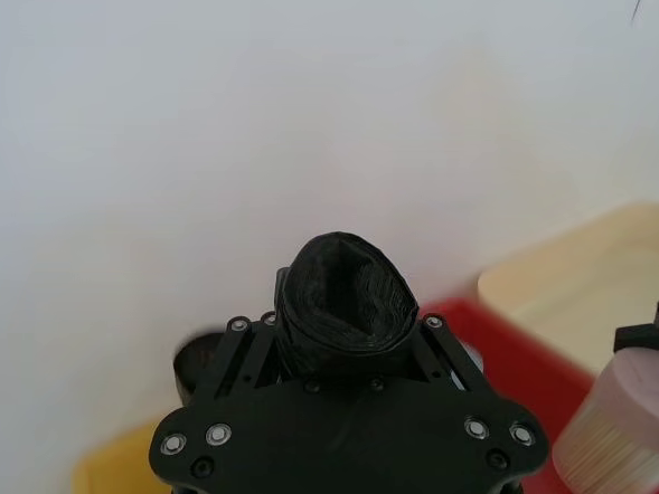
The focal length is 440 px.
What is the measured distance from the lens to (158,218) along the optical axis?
26.1cm

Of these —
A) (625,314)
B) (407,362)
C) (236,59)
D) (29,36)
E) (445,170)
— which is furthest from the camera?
(625,314)

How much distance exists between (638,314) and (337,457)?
0.586m

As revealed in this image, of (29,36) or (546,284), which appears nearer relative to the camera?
(29,36)

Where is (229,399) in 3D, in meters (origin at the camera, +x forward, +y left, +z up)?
(0.120, 0.027, -0.042)

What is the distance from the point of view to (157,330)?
294 mm

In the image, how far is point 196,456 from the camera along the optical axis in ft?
0.339

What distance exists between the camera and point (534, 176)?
483 mm

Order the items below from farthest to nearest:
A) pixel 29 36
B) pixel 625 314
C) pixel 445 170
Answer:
pixel 625 314 > pixel 445 170 > pixel 29 36

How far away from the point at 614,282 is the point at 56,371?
0.653 meters

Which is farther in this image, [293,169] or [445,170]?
[445,170]

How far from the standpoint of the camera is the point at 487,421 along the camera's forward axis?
0.111 metres

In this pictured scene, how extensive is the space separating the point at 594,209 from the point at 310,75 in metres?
0.470

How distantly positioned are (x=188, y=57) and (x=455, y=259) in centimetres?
31.5

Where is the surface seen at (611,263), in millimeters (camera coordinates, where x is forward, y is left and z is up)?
(618, -393, -23)

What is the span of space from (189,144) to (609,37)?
462mm

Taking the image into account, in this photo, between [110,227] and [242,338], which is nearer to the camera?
[242,338]

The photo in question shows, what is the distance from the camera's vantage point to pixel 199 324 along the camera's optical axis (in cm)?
31.1

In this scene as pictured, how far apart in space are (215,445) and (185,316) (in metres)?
0.208

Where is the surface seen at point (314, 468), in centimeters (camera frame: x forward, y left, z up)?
(10.2, 0.3, -5.2)

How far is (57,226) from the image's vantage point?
0.235 metres

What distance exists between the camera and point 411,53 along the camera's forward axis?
1.091ft

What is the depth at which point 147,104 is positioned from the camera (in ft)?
0.786
